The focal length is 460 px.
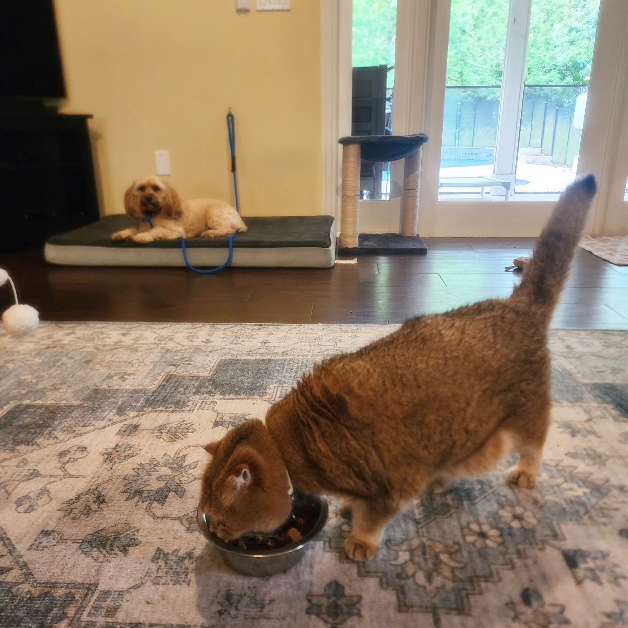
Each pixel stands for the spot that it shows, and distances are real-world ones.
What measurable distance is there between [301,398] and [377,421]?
15cm

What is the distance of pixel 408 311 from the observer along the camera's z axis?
2.24m

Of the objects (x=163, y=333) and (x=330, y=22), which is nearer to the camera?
(x=163, y=333)

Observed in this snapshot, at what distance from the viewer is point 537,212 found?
364cm

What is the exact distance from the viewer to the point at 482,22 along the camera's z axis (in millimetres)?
3285

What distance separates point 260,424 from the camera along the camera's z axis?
2.92 feet

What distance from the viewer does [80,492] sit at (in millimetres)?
1145

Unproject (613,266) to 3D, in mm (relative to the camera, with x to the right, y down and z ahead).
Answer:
(1817, -287, 2814)

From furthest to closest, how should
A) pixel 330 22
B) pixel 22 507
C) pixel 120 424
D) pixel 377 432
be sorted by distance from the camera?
pixel 330 22 → pixel 120 424 → pixel 22 507 → pixel 377 432

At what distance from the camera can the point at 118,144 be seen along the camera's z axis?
12.1 ft

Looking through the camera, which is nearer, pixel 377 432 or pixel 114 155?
pixel 377 432

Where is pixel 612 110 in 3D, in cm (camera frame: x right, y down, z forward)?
(220, -150, 341)

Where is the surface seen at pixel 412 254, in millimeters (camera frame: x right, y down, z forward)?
(687, -419, 3240)

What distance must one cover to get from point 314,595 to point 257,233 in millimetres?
2522

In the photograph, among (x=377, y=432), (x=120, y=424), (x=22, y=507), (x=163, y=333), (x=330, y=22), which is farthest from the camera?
(x=330, y=22)

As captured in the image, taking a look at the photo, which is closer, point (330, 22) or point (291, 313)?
point (291, 313)

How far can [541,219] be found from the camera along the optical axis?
3.64 meters

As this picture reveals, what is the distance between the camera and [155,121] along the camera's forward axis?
3584mm

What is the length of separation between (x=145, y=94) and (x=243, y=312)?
2284mm

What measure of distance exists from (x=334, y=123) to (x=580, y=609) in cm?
333

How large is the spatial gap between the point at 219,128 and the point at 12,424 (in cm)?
279

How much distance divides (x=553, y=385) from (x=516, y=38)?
2909 mm

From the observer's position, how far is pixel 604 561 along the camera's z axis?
0.94 m
